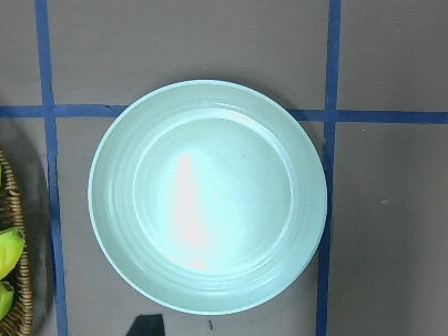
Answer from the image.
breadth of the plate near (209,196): 7.7 inches
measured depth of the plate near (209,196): 17.5 inches
